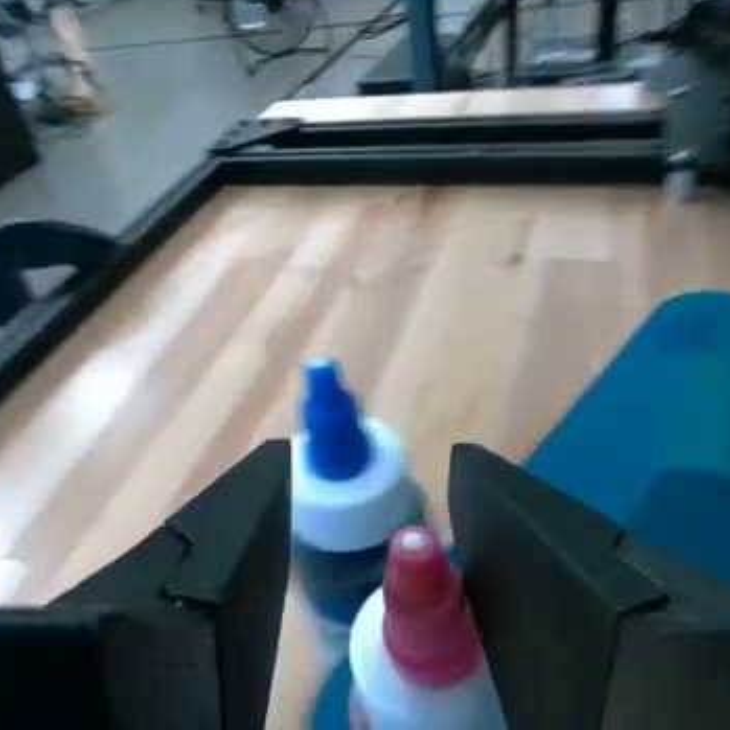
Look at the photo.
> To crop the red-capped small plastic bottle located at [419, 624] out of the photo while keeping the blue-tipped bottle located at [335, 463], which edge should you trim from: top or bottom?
Bottom
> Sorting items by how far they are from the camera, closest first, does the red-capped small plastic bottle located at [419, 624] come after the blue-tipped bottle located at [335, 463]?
No
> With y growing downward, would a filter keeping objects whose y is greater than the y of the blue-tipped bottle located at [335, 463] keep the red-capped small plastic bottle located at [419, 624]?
Yes
